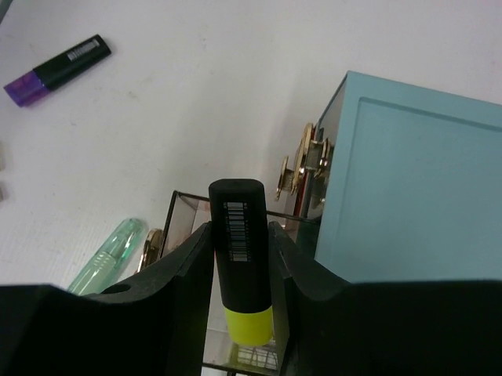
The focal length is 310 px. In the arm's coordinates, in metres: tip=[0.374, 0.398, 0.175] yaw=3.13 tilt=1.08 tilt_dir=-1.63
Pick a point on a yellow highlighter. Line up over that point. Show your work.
Yellow highlighter: at (239, 234)
Spot straight below the gripper: (241, 230)
Error right in the picture ≈ -0.002 m
Error up in the picture ≈ -0.002 m
Picture right, in the arm's axes = (cos(yaw), sin(yaw)) = (cos(3.13), sin(3.13)) = (-1.000, 0.012)
Picture up, in the arm's axes = (-sin(yaw), cos(yaw)) = (-0.012, -1.000)
Move = error right · picture right + error up · picture up = -0.002 · (-1.000, 0.012) + (-0.002) · (-0.012, -1.000) = (0.002, 0.002) m
Target = tip + move = (0.374, 0.398) + (0.002, 0.002) = (0.376, 0.400) m
Distance to move = √(0.002² + 0.002²) = 0.003 m
Lined up before moving (within 0.02 m)? 0.003 < 0.02, so yes
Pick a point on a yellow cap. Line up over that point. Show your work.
Yellow cap: at (249, 329)
Spot straight below the gripper: (241, 230)
Error right in the picture ≈ 0.005 m
Error up in the picture ≈ -0.050 m
Picture right, in the arm's axes = (cos(yaw), sin(yaw)) = (cos(3.13), sin(3.13)) = (-1.000, 0.012)
Picture up, in the arm's axes = (-sin(yaw), cos(yaw)) = (-0.012, -1.000)
Move = error right · picture right + error up · picture up = 0.005 · (-1.000, 0.012) + (-0.050) · (-0.012, -1.000) = (-0.004, 0.050) m
Target = tip + move = (0.374, 0.398) + (-0.004, 0.050) = (0.370, 0.448) m
Distance to move = √((-0.004)² + 0.050²) = 0.050 m
Lined up before moving (within 0.02 m)? 0.050 ≥ 0.02, so no
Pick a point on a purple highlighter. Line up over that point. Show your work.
Purple highlighter: at (51, 74)
Spot straight below the gripper: (241, 230)
Error right in the picture ≈ -0.180 m
Error up in the picture ≈ 0.162 m
Picture right, in the arm's axes = (cos(yaw), sin(yaw)) = (cos(3.13), sin(3.13)) = (-1.000, 0.012)
Picture up, in the arm's axes = (-sin(yaw), cos(yaw)) = (-0.012, -1.000)
Move = error right · picture right + error up · picture up = -0.180 · (-1.000, 0.012) + 0.162 · (-0.012, -1.000) = (0.178, -0.164) m
Target = tip + move = (0.374, 0.398) + (0.178, -0.164) = (0.552, 0.234) m
Distance to move = √(0.178² + (-0.164)²) = 0.242 m
Lined up before moving (within 0.02 m)? 0.242 ≥ 0.02, so no
